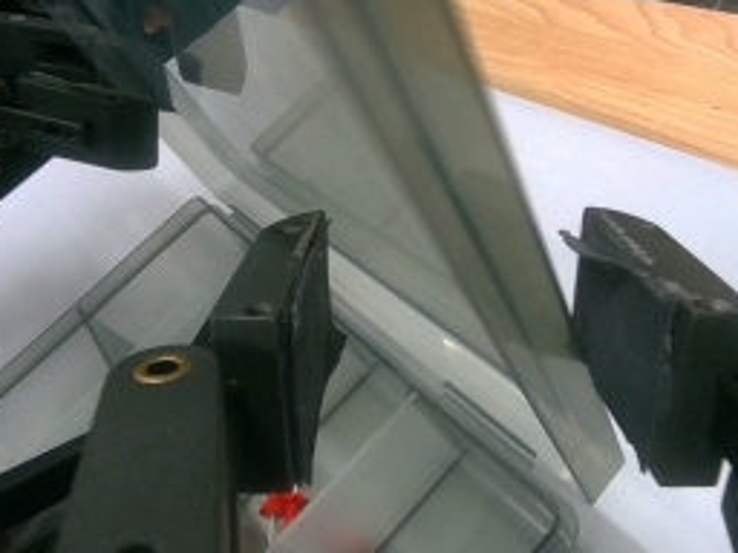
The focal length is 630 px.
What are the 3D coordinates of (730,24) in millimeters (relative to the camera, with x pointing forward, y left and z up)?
(278, -167, 117)

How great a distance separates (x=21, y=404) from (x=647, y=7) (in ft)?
1.116

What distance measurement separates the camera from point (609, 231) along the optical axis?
9.5cm

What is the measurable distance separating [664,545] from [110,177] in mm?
358

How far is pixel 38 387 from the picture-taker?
256 mm

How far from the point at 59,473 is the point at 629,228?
3.29 inches

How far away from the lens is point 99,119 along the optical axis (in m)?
0.197

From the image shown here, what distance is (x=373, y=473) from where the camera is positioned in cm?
16.7

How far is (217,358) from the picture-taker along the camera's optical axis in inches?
3.05

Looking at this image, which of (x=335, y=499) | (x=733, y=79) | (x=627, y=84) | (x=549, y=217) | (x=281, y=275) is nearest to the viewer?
(x=281, y=275)

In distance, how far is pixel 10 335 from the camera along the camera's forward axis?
13.29 inches

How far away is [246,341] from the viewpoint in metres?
0.077

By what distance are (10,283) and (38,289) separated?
0.029m

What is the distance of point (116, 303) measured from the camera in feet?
0.849

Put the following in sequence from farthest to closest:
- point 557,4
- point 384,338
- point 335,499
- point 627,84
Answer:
point 557,4, point 627,84, point 384,338, point 335,499

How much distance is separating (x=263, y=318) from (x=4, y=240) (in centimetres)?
38.8

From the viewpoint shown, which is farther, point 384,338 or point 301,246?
point 384,338

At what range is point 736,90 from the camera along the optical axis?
0.255m

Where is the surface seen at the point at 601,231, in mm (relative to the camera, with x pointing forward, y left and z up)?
(97, -37, 7)

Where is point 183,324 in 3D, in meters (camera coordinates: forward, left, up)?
(0.228, 0.066, -0.017)

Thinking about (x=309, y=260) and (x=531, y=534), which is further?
(x=531, y=534)

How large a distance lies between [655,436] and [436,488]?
0.400 feet

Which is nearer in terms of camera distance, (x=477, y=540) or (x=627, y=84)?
(x=477, y=540)
